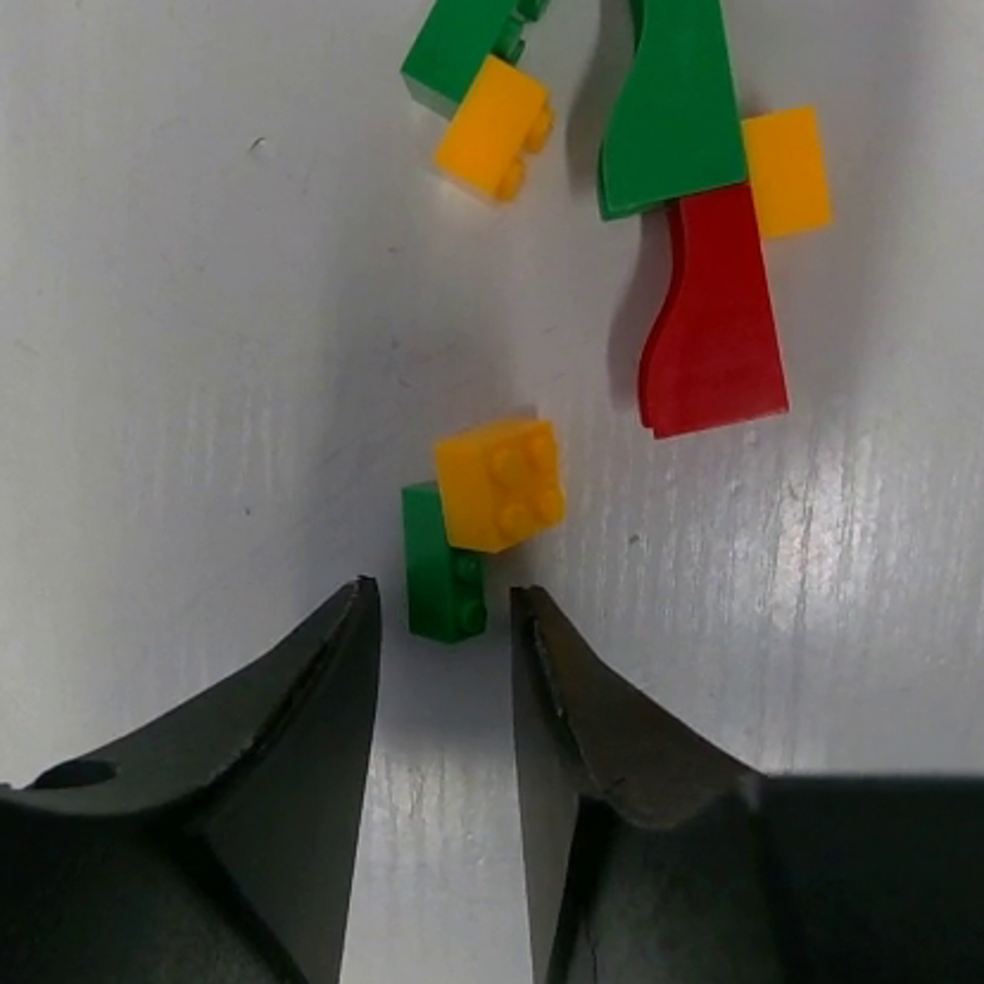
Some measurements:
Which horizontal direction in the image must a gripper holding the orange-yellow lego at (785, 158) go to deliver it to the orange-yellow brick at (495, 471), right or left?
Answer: left
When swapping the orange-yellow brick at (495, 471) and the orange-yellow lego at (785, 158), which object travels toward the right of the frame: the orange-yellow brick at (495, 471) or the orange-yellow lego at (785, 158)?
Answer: the orange-yellow brick
